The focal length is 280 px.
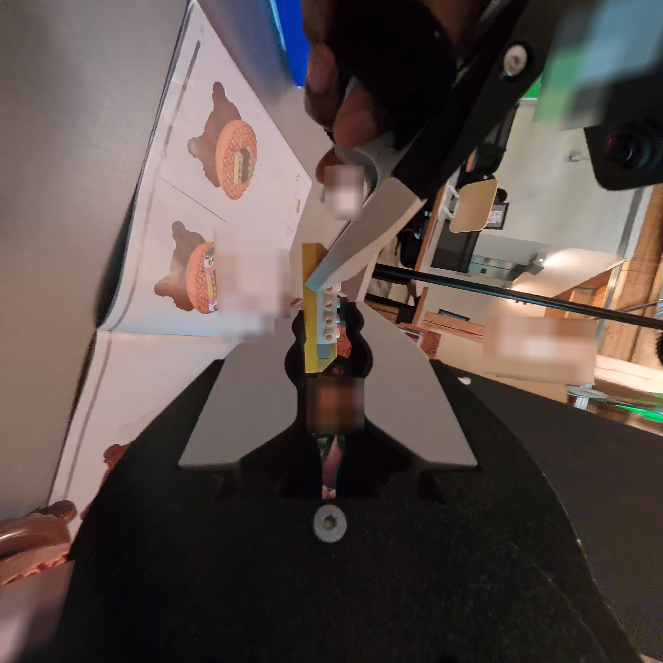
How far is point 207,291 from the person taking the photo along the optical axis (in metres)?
0.222

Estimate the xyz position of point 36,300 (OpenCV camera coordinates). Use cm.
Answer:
(-14.3, -1.5, 13.5)

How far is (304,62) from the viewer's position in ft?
0.726

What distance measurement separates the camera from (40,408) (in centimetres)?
14.8

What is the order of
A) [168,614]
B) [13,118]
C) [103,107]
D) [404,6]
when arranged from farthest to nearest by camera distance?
[103,107] > [13,118] > [404,6] > [168,614]

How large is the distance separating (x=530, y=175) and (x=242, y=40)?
226.58 inches

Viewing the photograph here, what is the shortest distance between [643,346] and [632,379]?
1921 millimetres

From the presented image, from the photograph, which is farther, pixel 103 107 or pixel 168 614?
pixel 103 107

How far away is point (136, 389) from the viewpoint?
19.7cm

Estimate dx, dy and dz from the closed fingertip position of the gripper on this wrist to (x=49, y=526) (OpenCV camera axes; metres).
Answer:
(-0.148, 0.114, 0.004)

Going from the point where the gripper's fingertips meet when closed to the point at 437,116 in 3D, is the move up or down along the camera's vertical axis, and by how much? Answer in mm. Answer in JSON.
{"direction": "up", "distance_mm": 54}

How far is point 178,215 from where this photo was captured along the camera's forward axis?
186 millimetres

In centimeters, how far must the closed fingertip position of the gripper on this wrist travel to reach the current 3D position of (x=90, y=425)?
16.8

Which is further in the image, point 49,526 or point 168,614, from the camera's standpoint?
point 49,526

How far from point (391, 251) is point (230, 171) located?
3808mm

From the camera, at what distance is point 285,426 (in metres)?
0.071

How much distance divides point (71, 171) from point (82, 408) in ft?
0.427

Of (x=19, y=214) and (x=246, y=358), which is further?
(x=19, y=214)

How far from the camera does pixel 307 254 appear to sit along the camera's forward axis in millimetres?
122

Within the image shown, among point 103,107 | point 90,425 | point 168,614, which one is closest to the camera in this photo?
point 168,614

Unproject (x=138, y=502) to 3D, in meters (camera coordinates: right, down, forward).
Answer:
(-0.039, 0.034, 0.056)

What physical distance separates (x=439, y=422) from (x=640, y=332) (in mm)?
5215

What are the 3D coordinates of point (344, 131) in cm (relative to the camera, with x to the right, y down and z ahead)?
(0.4, -6.7, 9.4)

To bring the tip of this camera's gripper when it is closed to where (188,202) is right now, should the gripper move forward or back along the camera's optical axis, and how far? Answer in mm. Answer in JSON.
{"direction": "forward", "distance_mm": 48}

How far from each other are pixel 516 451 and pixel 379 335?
0.054m

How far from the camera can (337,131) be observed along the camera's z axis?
95 mm

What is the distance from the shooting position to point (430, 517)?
0.050m
